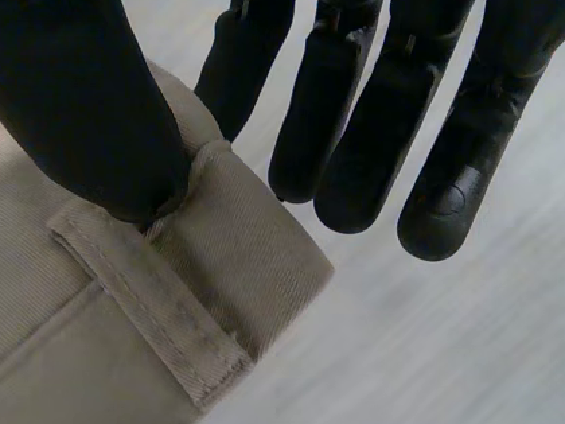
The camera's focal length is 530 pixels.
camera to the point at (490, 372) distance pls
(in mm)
493 millimetres
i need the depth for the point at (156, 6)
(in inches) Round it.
26 inches
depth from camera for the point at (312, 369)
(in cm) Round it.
52 centimetres
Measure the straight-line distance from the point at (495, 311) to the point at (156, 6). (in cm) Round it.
52 centimetres
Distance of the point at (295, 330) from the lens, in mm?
535 millimetres
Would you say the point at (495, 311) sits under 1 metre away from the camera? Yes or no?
yes
